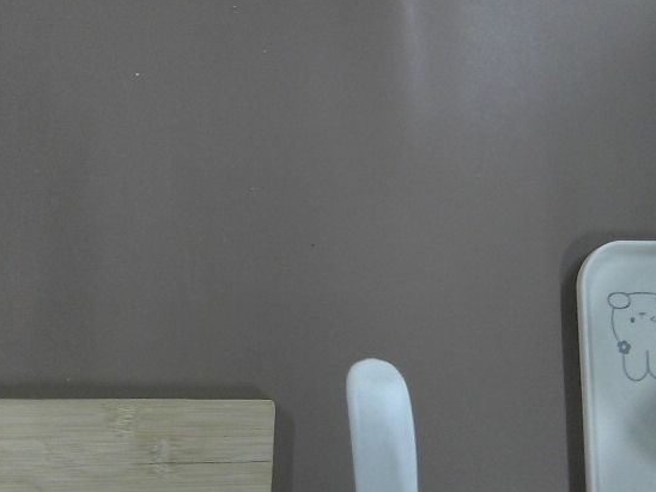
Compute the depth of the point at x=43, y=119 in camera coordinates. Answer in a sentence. The point at x=43, y=119 appears at a camera distance of 344 millimetres.
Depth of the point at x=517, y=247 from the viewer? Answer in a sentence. From the viewpoint of this photo, the point at x=517, y=247 is 418 millimetres away.
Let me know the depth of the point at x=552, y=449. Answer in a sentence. The point at x=552, y=449 has a depth from the camera of 376 millimetres.
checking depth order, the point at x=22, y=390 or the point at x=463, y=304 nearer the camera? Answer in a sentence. When the point at x=22, y=390 and the point at x=463, y=304 are compared by distance to the camera, the closer is the point at x=22, y=390.
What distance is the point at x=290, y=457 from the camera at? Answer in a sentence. The distance from the camera to the point at x=290, y=457 comes out to 358 millimetres.
